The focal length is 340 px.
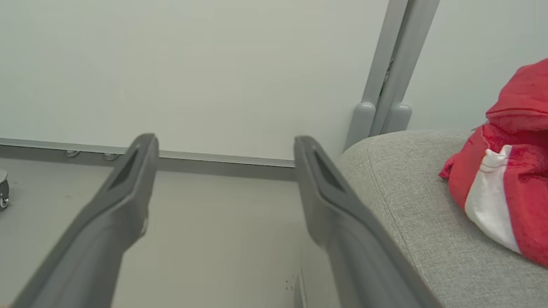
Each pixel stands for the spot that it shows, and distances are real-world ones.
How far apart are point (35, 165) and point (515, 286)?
0.959 m

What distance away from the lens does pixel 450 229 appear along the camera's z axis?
309 millimetres

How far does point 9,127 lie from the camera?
71.8 cm

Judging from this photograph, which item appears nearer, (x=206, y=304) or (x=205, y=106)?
(x=206, y=304)

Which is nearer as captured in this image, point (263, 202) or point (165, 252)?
point (165, 252)

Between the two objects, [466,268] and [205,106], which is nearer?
[466,268]

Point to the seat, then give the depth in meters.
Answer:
(435, 256), 0.294 meters

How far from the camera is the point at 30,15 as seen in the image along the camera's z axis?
1.890 feet

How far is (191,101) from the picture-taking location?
696 mm

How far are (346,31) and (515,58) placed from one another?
308 mm

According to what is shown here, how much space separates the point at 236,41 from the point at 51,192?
0.564 m

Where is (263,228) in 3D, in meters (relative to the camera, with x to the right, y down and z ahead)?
(-0.025, 0.160, 0.748)

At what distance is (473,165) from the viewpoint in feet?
0.985

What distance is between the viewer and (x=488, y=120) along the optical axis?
0.326 meters

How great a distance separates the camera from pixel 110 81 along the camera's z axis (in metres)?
0.662

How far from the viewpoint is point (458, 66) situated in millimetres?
678

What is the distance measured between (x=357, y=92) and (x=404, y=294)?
665mm

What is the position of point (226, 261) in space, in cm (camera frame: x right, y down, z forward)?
(-9.3, 21.1, 66.6)
